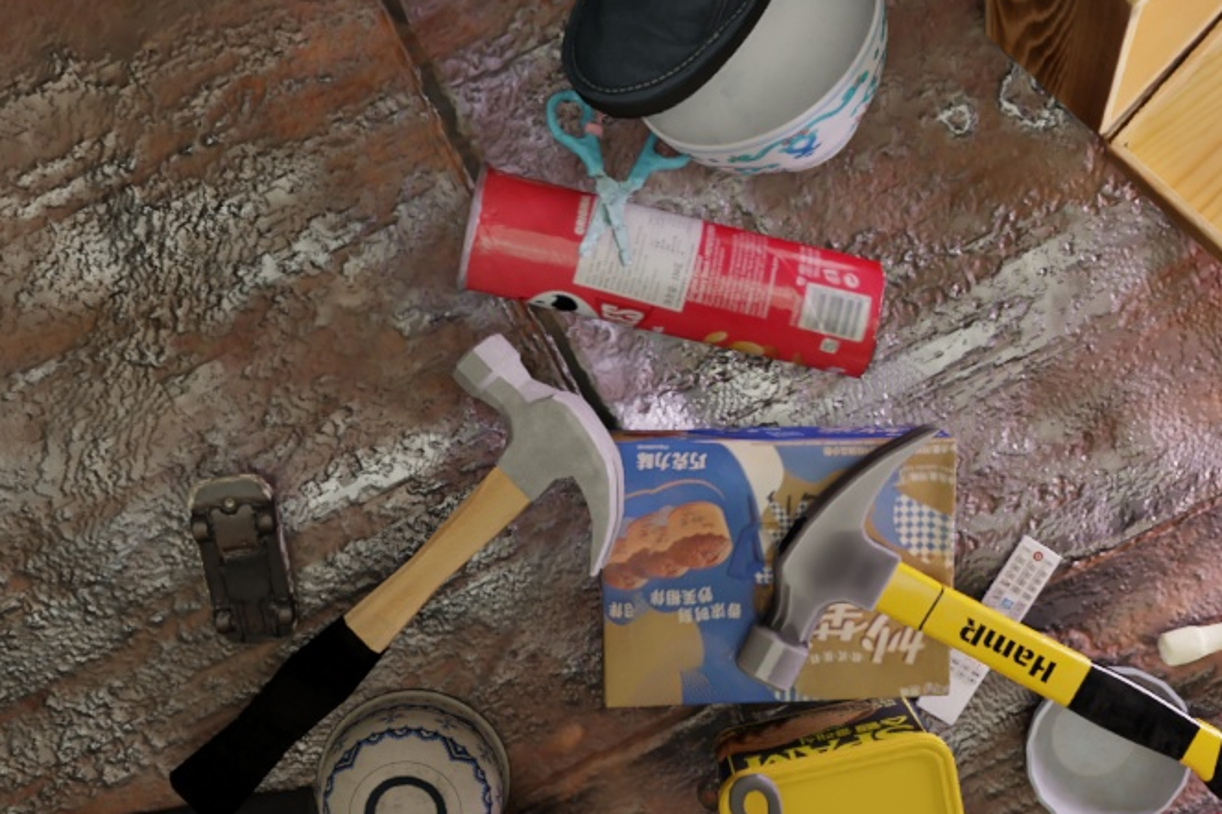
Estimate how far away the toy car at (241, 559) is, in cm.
96.5
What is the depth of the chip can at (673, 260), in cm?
94.7
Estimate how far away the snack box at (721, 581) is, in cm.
98.9
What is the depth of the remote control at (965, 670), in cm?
104.3
